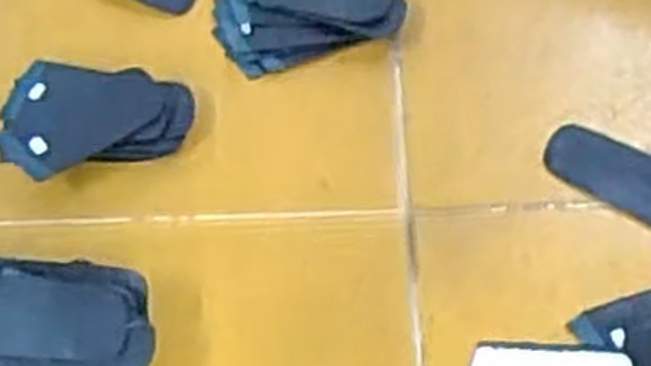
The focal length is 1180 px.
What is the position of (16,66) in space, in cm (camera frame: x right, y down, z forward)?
(-14.5, -5.4, 55.5)

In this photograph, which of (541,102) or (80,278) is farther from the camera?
(541,102)

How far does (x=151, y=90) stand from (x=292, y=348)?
0.438 feet

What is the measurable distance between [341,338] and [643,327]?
12.9cm

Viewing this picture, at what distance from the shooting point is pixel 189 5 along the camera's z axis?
1.898ft

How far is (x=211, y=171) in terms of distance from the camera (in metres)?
0.540

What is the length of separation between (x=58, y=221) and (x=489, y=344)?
198mm

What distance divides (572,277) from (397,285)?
3.02 inches

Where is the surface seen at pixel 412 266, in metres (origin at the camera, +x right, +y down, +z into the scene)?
(0.039, 0.037, 0.523)

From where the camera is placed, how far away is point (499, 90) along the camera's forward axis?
55.7 centimetres

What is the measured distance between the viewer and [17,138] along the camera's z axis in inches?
20.77

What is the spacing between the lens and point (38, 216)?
1.736 feet

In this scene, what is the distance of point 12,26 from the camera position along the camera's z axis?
56.5 centimetres

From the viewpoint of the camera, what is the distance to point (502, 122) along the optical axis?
1.806ft

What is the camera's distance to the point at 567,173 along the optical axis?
0.540 metres

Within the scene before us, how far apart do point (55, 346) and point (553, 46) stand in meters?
0.271

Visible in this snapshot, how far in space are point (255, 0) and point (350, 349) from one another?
17.4 centimetres

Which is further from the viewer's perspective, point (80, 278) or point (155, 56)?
point (155, 56)

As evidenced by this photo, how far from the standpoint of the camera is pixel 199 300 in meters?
0.519

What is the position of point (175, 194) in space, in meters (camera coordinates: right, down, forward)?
(-0.068, 0.005, 0.536)
